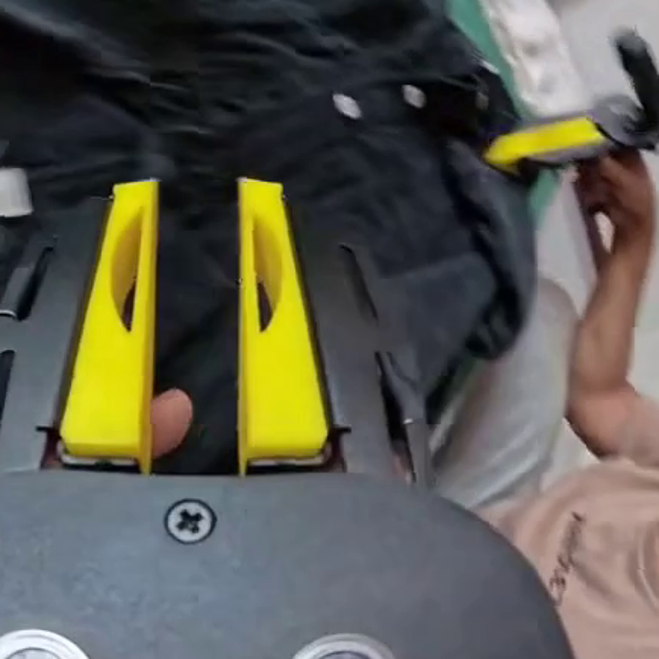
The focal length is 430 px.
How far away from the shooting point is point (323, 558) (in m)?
0.056

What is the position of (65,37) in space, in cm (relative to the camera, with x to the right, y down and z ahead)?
(-15.9, -17.7, 18.4)

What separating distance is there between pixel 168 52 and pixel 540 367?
66.4 cm

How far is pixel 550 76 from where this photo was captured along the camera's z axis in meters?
0.854

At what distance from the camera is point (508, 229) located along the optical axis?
1.521 feet

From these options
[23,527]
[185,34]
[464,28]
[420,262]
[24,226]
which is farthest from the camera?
[464,28]

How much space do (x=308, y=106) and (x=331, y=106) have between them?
3.1 centimetres

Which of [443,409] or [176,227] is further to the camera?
[443,409]

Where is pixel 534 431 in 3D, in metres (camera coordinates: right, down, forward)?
(0.327, 0.174, 0.667)

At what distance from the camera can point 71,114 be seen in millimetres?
199

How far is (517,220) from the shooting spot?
1.569 ft

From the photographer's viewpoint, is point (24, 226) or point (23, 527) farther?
point (24, 226)

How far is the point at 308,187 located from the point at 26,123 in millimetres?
236

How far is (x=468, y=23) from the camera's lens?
25.94 inches

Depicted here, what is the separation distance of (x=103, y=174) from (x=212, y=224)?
87 millimetres

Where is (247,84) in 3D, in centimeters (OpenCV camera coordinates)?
(-5.9, -19.5, 29.8)

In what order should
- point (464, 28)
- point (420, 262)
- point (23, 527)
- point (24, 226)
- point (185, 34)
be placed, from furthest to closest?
point (464, 28) → point (420, 262) → point (185, 34) → point (24, 226) → point (23, 527)

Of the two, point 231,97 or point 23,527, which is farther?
point 231,97

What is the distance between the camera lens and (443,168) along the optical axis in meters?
0.498

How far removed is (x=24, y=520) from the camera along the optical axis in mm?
46

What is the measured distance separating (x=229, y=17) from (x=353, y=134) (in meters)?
0.167

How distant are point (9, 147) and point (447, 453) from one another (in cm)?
70.5

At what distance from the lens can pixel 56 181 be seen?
0.645ft
